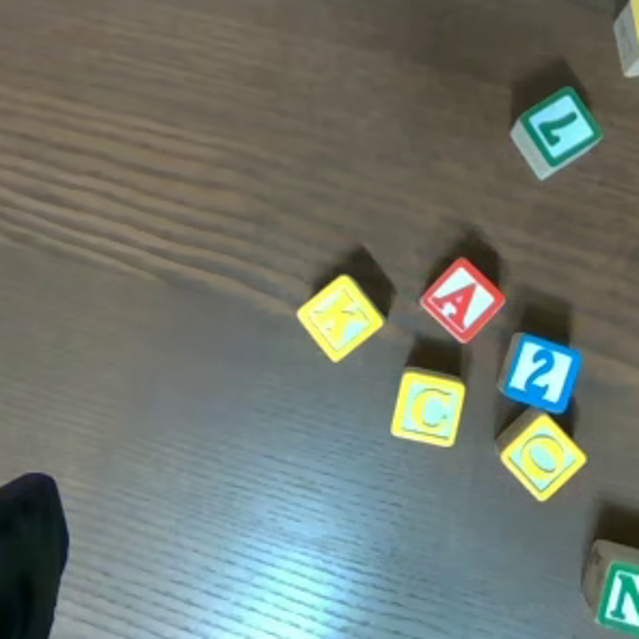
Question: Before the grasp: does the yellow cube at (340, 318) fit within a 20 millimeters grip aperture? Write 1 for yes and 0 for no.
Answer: 0

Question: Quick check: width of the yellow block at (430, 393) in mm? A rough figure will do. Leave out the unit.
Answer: 29

